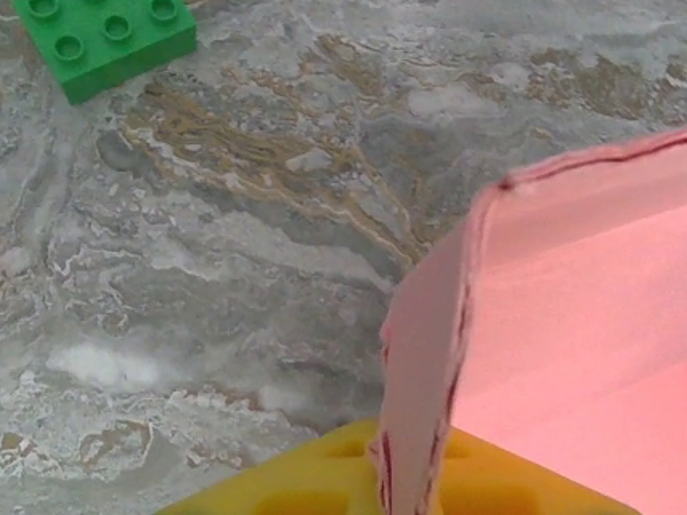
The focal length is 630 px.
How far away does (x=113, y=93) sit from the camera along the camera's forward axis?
0.722 feet

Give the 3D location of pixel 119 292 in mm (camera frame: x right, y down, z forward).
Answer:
(-73, 11, 213)

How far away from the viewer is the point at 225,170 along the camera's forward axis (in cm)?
22.5

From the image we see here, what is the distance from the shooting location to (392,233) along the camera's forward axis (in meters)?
0.235

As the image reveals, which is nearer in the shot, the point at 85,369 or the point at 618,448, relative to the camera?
the point at 85,369

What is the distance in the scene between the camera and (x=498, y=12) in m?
0.258

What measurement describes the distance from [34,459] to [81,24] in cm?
13.6

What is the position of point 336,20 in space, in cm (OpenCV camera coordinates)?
(-0.3, -9.3, 24.1)

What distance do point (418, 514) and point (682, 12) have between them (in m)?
0.300

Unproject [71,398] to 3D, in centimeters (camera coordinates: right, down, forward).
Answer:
(-8.5, 4.4, 20.6)

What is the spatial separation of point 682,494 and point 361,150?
182 millimetres

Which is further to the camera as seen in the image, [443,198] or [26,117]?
[443,198]

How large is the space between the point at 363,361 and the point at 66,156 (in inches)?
4.84

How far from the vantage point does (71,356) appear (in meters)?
0.207

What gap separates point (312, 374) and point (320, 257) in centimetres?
4.1

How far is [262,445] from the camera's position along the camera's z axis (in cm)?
21.6

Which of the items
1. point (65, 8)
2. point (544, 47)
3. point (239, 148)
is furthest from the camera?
point (544, 47)

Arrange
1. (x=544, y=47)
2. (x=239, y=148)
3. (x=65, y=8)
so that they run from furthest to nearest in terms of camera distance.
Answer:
(x=544, y=47), (x=239, y=148), (x=65, y=8)

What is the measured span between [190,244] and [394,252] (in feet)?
0.238

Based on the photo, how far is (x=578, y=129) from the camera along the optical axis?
0.848 feet

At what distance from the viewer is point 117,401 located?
20.8cm

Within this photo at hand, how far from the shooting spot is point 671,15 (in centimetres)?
27.7
